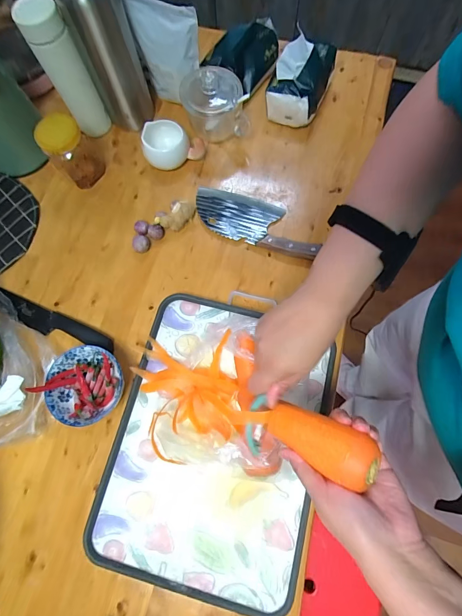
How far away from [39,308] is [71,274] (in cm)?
7.5

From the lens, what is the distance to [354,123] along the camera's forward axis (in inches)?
25.30

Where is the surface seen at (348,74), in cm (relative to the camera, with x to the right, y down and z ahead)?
(23.5, -46.9, 66.2)

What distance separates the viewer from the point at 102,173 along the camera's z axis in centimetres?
63.2

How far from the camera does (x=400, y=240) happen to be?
33.5 cm

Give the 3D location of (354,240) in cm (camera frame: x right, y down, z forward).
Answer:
(12.4, -6.8, 33.5)

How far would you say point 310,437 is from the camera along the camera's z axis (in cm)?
33.3

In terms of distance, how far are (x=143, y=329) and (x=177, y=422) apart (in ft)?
0.529

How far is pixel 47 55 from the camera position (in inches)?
20.05

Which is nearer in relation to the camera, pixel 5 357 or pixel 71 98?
pixel 5 357

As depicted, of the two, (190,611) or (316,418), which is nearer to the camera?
(316,418)

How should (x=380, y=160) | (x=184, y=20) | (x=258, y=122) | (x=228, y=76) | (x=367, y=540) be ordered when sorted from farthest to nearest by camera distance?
(x=258, y=122)
(x=228, y=76)
(x=184, y=20)
(x=380, y=160)
(x=367, y=540)

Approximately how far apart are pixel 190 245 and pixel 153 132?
0.737 feet

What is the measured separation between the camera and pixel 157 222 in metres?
0.567

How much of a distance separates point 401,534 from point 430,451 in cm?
22.6

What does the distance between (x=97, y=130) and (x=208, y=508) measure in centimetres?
69.4

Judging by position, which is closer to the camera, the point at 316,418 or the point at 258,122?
the point at 316,418

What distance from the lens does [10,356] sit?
0.506 m

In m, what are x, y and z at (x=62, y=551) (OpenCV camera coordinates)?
(-0.232, 0.335, 0.469)

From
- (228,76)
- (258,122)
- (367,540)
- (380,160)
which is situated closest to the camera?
(367,540)

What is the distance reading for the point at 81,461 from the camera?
50.5 cm

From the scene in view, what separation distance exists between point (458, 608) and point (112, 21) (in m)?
0.791

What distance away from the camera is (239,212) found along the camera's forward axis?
59.5cm
